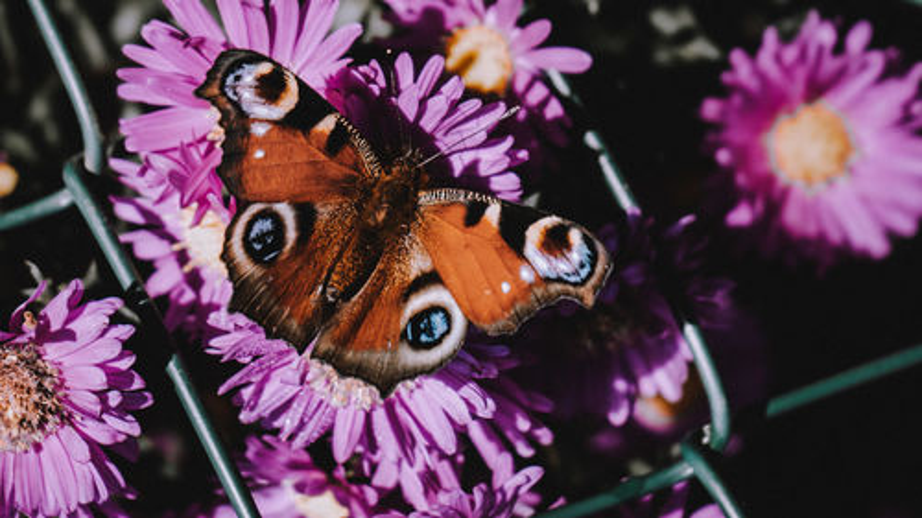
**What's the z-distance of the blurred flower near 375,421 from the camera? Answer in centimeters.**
The depth is 16.8cm.

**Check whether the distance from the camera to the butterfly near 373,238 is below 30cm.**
yes

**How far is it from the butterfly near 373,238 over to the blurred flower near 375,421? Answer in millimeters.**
Straight line: 24mm.

